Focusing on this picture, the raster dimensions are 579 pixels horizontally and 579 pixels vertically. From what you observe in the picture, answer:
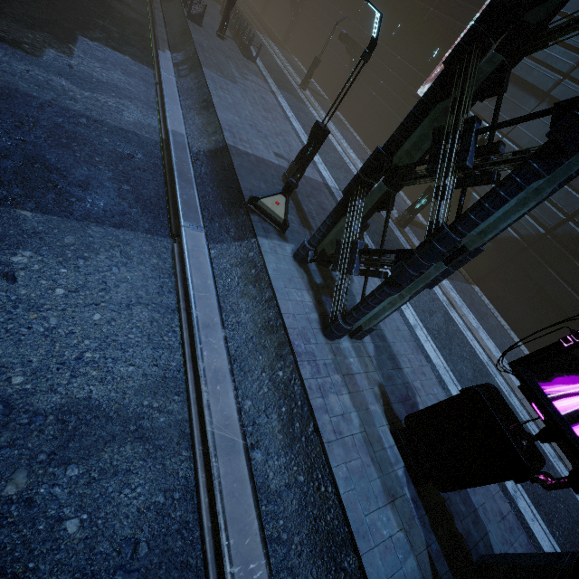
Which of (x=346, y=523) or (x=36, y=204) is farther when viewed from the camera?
(x=36, y=204)

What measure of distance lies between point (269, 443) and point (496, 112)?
786cm

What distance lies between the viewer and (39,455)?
4.20 meters

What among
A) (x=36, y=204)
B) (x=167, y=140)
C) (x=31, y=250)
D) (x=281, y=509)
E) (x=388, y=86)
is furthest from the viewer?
(x=388, y=86)

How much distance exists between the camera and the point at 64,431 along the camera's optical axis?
4.50 meters

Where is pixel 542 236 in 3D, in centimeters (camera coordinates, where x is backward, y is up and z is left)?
(-1476, 270, -1289)

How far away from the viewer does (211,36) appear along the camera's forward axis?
1984 centimetres

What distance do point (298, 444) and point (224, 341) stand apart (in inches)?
99.7

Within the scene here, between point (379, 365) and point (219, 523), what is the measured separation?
16.8ft

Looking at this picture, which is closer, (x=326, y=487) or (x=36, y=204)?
(x=326, y=487)

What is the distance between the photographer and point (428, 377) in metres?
8.62

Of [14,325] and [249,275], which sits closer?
[14,325]

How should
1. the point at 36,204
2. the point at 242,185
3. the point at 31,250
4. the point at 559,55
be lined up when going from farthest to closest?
the point at 559,55, the point at 242,185, the point at 36,204, the point at 31,250

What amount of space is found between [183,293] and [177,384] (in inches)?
85.4

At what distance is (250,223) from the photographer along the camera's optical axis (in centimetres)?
883

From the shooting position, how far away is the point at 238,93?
15445 millimetres

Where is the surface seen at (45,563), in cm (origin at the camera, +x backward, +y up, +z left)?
(-366, -346, 308)

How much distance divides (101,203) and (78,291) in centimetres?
293

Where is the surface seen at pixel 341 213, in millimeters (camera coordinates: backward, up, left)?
(-7508, 1959, -1349)

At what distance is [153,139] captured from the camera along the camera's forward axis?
10.6m

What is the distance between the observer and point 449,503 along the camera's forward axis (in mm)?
6172

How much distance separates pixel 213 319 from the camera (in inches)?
249

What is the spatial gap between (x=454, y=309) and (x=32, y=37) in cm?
1971
